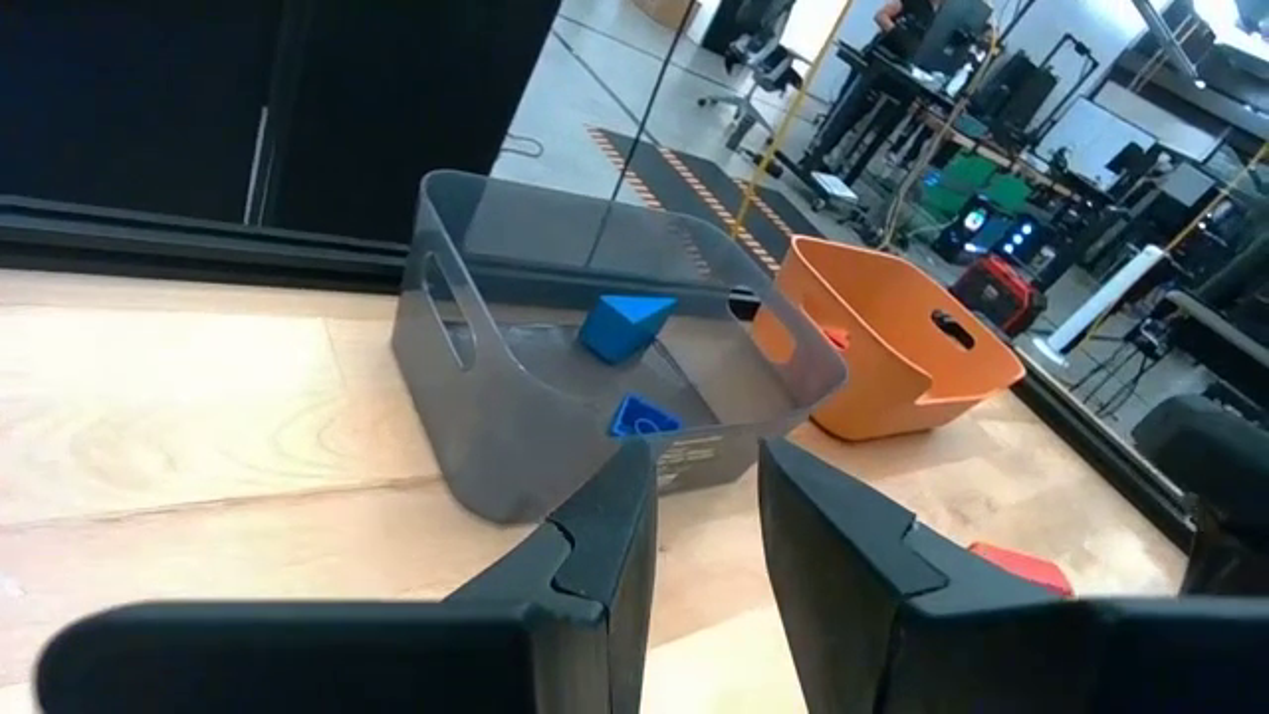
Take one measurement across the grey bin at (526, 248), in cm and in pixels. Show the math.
True size ≈ 21.2 cm
Opposite edges: (393, 329), (807, 411)
Apparent size = √((807 − 393)² + (411 − 329)²) = 422 px
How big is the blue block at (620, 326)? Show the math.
True size ≈ 4.5 cm
Opposite edges: (600, 358), (642, 295)
Apparent size = √((642 − 600)² + (358 − 295)²) = 76 px
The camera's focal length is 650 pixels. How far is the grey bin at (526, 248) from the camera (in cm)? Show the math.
Depth = focal length × true size ÷ apparent size = 650 × 21.2 ÷ 422 = 32.7 cm
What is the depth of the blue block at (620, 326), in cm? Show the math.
Depth = focal length × true size ÷ apparent size = 650 × 4.5 ÷ 76 = 38.5 cm
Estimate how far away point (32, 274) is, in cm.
24.6
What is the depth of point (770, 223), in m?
3.355
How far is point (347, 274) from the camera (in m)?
0.323
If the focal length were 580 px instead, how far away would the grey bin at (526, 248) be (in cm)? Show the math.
Depth = focal length × true size ÷ apparent size = 580 × 21.2 ÷ 422 = 29.1 cm
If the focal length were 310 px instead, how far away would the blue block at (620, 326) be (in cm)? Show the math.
Depth = focal length × true size ÷ apparent size = 310 × 4.5 ÷ 76 = 18.4 cm
